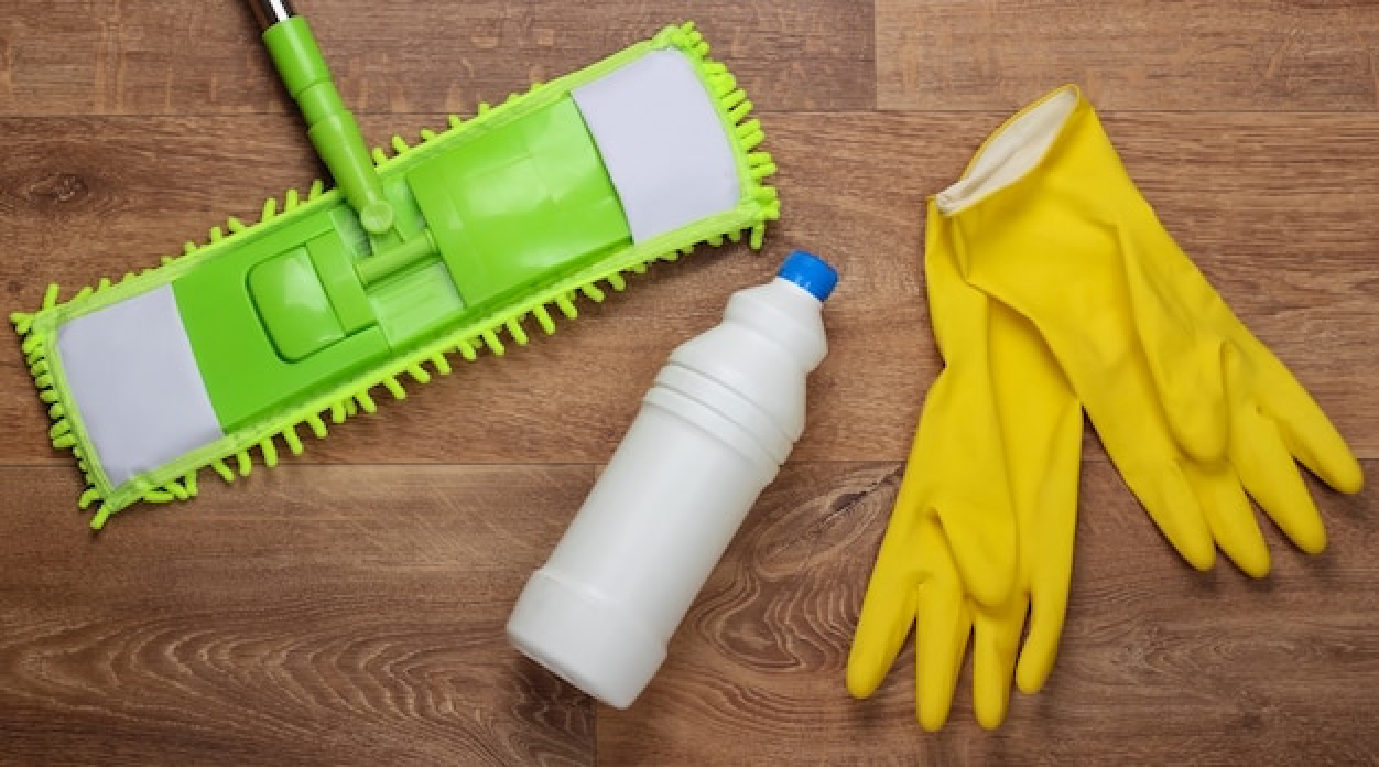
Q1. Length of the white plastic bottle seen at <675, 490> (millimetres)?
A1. Approximately 267 mm

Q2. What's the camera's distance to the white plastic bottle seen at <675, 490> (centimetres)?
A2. Approximately 114.2 cm

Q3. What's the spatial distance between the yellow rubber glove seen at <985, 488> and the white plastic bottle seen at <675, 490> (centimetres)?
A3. Approximately 18.5 cm

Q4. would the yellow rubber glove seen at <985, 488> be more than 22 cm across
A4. No

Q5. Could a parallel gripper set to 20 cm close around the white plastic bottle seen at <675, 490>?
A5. Yes

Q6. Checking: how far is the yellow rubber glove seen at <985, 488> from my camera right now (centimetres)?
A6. Approximately 119.5 cm

